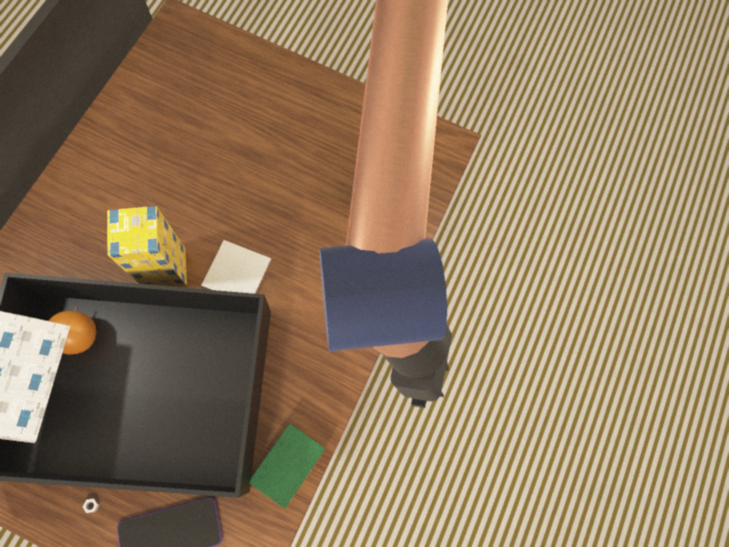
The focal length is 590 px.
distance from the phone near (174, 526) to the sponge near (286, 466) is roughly 19.8 centimetres
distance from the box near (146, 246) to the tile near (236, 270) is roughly 21.1 centimetres
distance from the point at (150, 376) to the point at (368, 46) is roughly 146.0 centimetres
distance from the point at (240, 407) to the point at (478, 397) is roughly 90.6 centimetres
